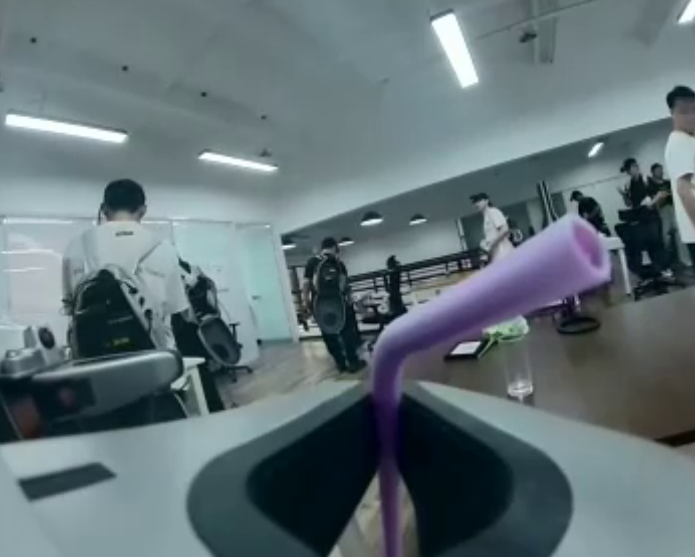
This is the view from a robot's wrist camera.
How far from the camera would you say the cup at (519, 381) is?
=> 0.58 metres
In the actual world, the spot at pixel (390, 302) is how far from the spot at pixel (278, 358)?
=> 2.14 metres
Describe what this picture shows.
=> A gripper holds a bent purple tube in a bright indoor room where several people, some wearing backpacks, stand around tables.
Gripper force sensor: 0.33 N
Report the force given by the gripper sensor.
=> The gripper force sensor reads 0.33 N.
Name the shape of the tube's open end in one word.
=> Round
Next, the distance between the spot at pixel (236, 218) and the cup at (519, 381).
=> 5.44 metres
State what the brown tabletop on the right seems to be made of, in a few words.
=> Wood or wood laminate
